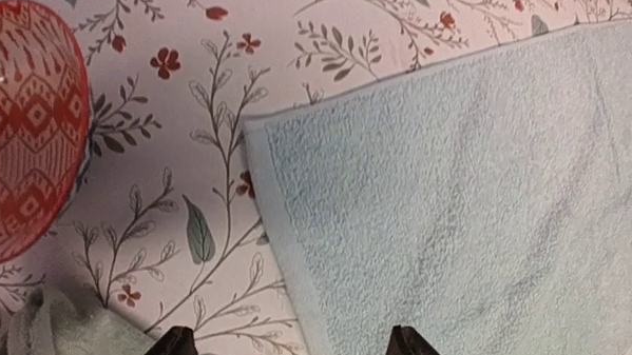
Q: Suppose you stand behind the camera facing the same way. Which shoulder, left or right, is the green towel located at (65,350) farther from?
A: Right.
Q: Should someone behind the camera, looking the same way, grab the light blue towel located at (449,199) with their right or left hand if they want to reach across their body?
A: Left.
